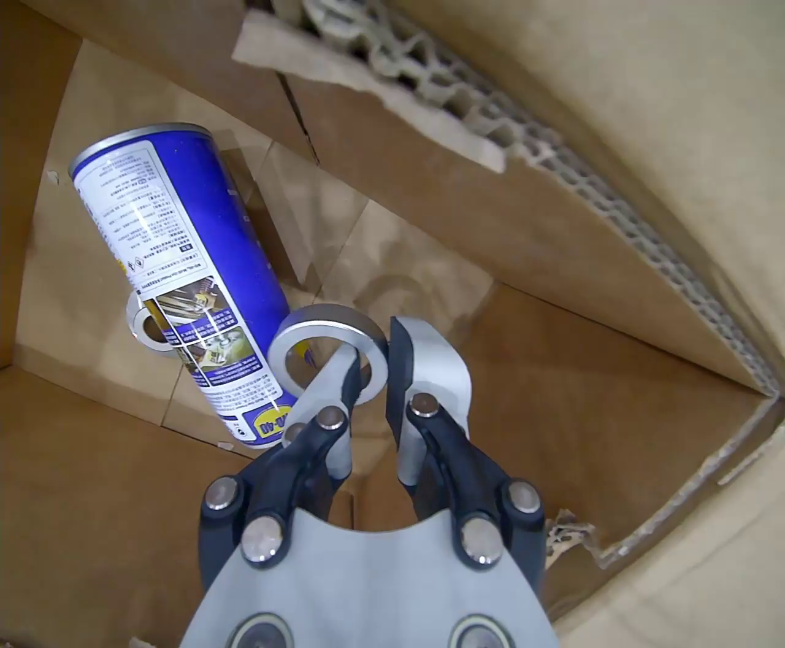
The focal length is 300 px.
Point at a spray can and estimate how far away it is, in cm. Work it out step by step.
Position in the image: (183, 258)
Edges: (147, 313), (263, 253)
Size in pixels = √((263 - 147)² + (313 - 253)²) = 131 px
True size ≈ 5.9 cm
Depth = focal length × true size / size in pixels = 300 × 5.9 / 131 = 13.5 cm
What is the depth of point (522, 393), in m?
0.162
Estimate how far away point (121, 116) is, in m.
0.156
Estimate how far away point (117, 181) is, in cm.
11.2
